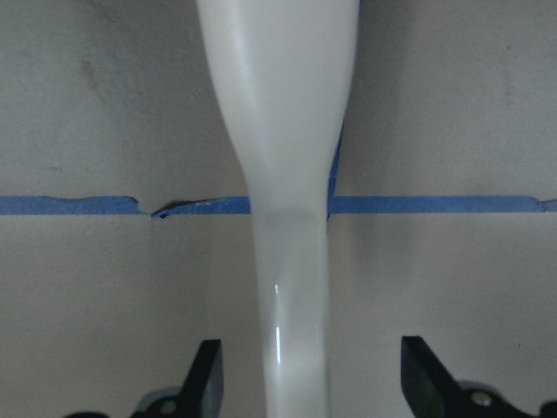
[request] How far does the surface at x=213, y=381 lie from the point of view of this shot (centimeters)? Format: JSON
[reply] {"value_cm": 13.2}
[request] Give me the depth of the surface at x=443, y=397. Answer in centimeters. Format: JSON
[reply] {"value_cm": 11.3}
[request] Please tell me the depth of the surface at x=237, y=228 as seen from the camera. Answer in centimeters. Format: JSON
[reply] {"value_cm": 19.4}
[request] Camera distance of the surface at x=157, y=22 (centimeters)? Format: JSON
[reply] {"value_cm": 13.9}
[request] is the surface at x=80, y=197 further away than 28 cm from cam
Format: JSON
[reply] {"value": false}
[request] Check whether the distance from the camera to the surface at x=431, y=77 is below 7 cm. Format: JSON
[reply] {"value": false}
